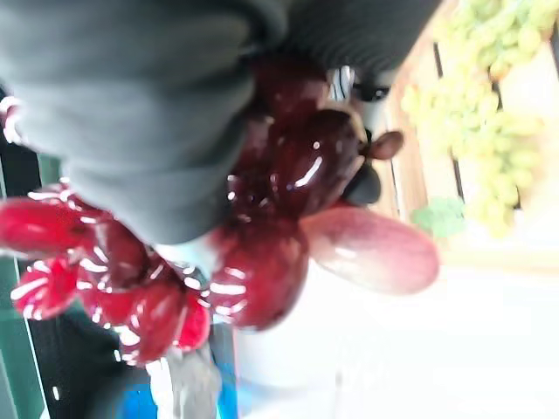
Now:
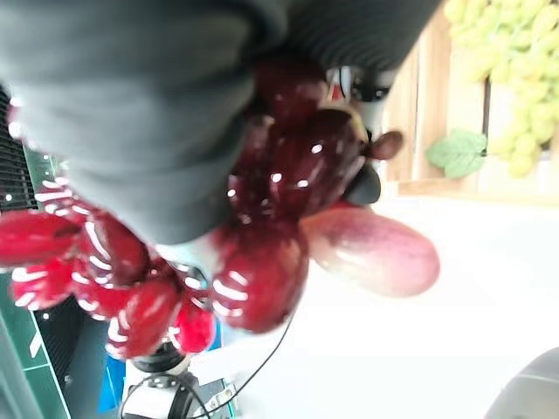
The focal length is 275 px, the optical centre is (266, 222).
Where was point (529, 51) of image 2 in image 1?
[479, 131]
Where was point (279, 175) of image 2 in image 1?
moved
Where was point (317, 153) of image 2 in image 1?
moved
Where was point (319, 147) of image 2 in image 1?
moved
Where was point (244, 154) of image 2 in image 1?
on the gripper
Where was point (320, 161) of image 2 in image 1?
moved
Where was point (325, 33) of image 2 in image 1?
on the gripper
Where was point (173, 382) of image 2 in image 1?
out of view
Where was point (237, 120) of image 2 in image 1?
on the gripper
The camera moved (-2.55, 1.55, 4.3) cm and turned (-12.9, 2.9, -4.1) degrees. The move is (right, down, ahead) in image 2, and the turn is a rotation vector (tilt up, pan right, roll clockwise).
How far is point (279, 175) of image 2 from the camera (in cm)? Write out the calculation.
In image 1: it moved, so can't triangulate
Depth: about 8.1 cm
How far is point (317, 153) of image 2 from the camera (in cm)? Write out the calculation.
In image 1: it moved, so can't triangulate
Depth: about 7.8 cm
